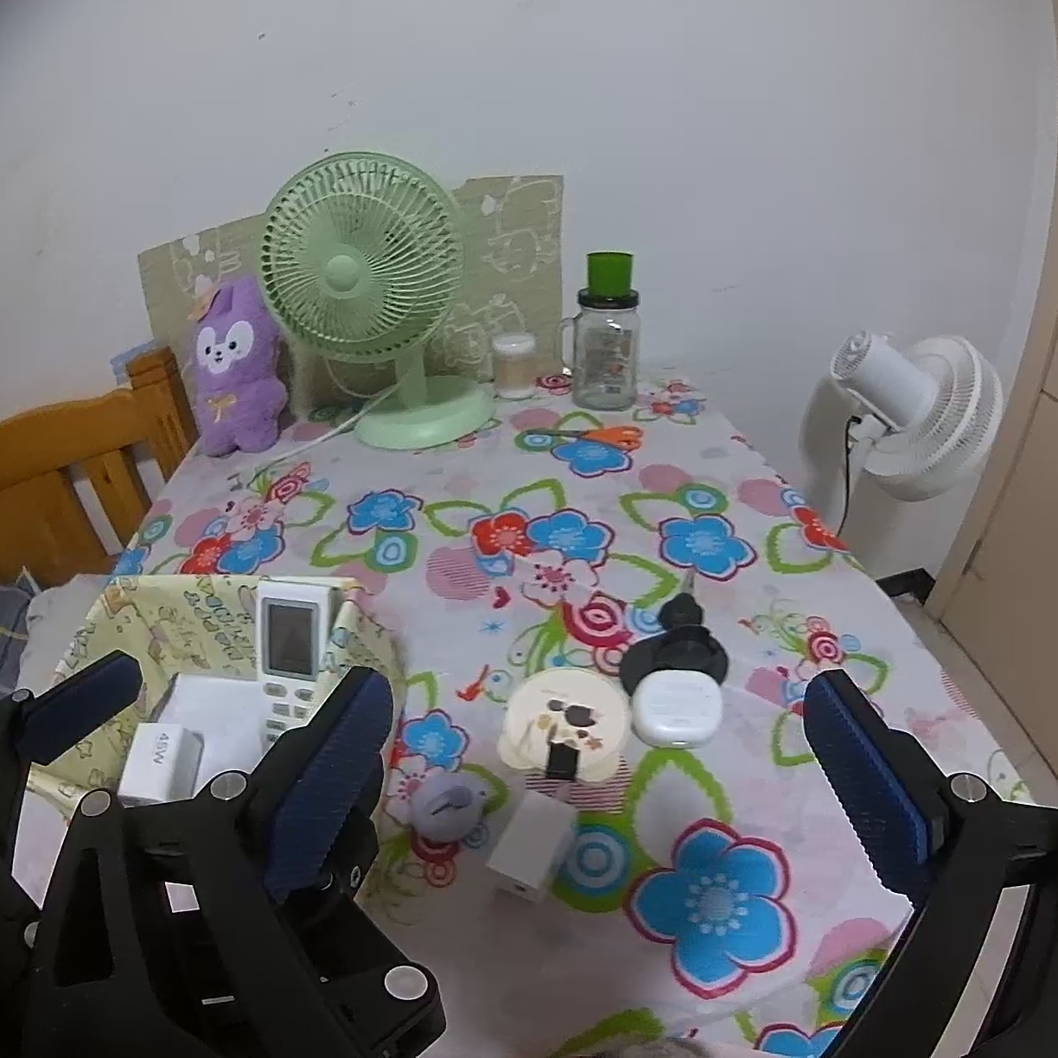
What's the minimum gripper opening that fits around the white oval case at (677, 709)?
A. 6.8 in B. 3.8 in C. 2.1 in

C. 2.1 in

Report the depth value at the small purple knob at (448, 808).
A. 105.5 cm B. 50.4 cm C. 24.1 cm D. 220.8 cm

C. 24.1 cm

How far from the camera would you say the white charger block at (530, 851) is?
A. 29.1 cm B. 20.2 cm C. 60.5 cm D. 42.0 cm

B. 20.2 cm

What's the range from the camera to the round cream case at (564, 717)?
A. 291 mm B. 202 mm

A. 291 mm

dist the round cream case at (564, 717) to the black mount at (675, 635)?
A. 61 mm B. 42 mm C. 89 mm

C. 89 mm

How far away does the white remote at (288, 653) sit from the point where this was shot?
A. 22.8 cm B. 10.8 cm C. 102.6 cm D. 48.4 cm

A. 22.8 cm

